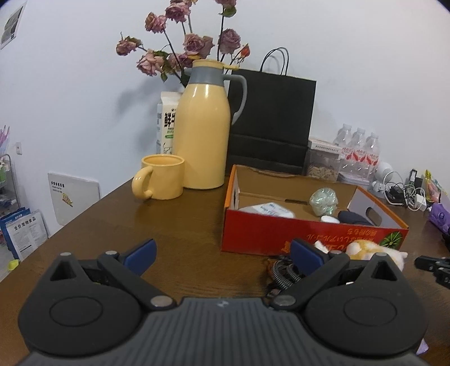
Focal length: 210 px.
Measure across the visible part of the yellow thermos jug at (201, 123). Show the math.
True size ≈ 13.3 cm
Edges: (175, 117), (229, 131)
Size in pixels = √((229 - 175)² + (131 - 117)²) = 56 px
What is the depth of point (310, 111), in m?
0.540
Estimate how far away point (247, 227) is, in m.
0.274
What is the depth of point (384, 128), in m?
0.615
